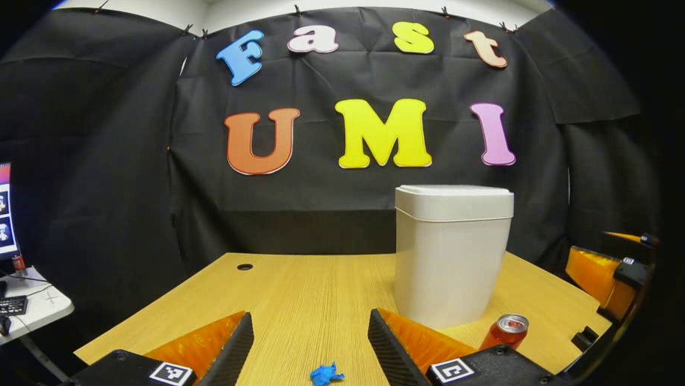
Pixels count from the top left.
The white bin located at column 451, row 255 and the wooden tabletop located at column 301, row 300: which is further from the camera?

The wooden tabletop.

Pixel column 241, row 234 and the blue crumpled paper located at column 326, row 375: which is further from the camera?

Pixel column 241, row 234.

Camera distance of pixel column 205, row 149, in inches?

31.2 in.

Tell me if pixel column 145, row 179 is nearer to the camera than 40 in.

Yep.

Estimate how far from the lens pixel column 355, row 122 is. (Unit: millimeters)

845 mm.

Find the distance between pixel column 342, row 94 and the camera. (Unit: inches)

33.7 in.

